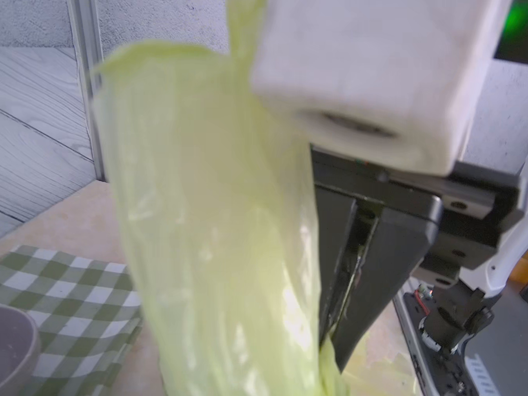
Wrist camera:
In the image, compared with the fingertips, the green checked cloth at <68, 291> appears higher.
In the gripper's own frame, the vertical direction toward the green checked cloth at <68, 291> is down.
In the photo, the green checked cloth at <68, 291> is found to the left of the gripper.
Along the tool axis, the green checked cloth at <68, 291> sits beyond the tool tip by 21.8 centimetres.
